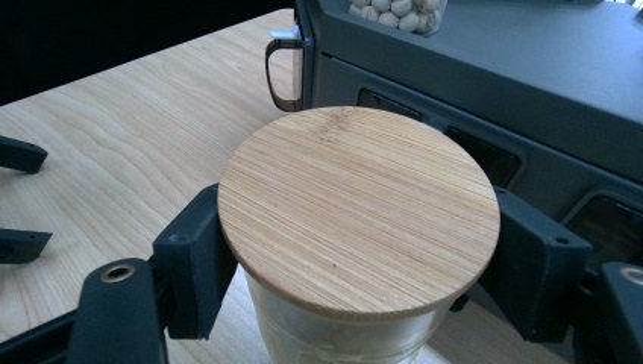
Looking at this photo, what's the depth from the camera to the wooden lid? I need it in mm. 63
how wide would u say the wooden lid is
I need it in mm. 54
